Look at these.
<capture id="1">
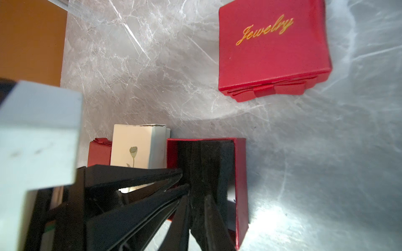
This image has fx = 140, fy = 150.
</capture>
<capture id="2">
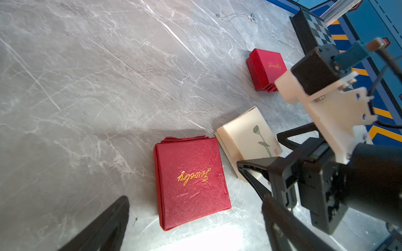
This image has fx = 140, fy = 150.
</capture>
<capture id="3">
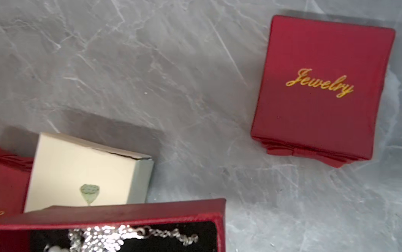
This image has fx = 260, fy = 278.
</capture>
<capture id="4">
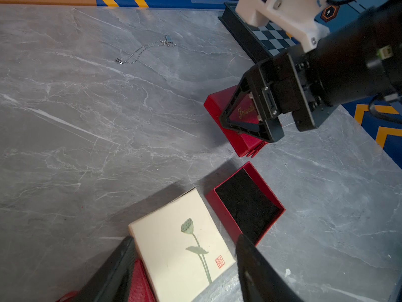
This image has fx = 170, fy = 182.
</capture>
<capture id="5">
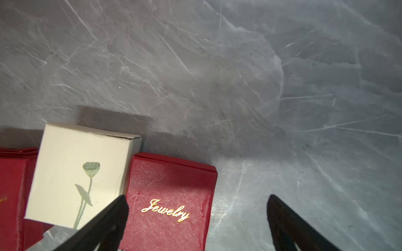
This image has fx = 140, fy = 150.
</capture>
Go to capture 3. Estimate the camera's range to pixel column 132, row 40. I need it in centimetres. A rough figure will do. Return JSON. {"value_cm": 25}
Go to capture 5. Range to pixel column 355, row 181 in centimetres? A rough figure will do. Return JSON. {"value_cm": 17}
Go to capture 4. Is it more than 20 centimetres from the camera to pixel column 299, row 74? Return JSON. {"value": false}
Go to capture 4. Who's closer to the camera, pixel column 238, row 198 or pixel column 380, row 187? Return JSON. {"value": "pixel column 238, row 198"}
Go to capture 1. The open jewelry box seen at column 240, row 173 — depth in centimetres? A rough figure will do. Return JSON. {"value_cm": 12}
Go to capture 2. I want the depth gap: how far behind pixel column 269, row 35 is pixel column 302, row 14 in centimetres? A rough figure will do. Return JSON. {"value_cm": 7}
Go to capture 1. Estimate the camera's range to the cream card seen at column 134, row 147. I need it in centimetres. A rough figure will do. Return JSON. {"value_cm": 18}
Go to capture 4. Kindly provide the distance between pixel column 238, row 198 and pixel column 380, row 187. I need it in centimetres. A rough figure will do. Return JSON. {"value_cm": 38}
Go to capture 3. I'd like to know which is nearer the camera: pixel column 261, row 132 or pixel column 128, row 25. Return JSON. {"value": "pixel column 261, row 132"}
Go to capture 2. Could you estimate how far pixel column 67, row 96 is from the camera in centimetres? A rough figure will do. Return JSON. {"value_cm": 18}
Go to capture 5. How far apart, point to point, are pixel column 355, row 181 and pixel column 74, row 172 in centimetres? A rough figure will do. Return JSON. {"value_cm": 31}
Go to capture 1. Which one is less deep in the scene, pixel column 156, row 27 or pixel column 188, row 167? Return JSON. {"value": "pixel column 188, row 167"}
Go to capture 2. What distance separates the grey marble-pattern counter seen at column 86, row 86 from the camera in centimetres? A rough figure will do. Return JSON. {"value_cm": 19}
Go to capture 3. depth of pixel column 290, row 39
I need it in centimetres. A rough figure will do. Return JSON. {"value_cm": 19}
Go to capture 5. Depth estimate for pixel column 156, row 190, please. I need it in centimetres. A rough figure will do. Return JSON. {"value_cm": 13}
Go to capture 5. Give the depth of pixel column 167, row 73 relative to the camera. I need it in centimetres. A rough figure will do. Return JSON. {"value_cm": 18}
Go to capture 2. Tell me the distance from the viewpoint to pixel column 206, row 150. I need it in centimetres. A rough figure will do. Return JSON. {"value_cm": 19}
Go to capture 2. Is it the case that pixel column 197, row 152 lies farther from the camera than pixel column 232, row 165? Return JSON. {"value": false}
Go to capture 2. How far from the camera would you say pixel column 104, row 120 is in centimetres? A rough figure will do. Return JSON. {"value_cm": 18}
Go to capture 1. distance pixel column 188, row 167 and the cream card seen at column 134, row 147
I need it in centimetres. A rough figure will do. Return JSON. {"value_cm": 8}
